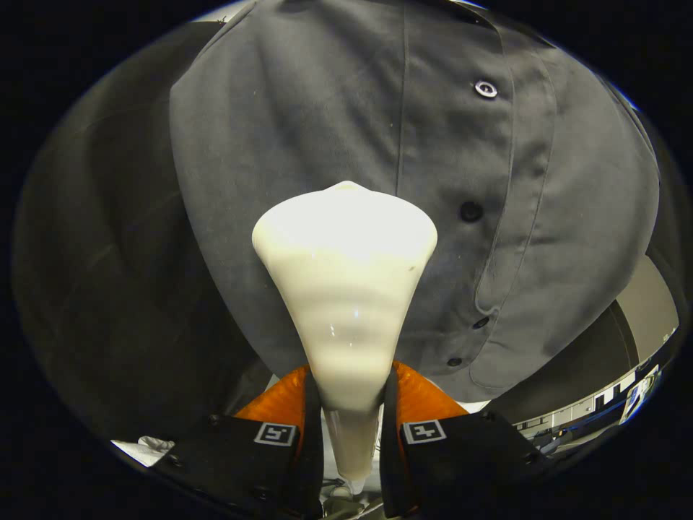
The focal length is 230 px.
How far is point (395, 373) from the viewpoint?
0.394 feet

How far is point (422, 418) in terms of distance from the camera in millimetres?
74

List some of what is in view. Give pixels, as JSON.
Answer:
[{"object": "dark button", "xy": [471, 211]}, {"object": "pale snap", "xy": [486, 88]}, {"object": "hanging grey shirt", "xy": [332, 122]}, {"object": "cream-white garment steamer", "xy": [345, 288]}]

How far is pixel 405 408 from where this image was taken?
0.276 ft

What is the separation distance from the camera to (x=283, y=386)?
4.30 inches

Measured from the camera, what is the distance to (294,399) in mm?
96
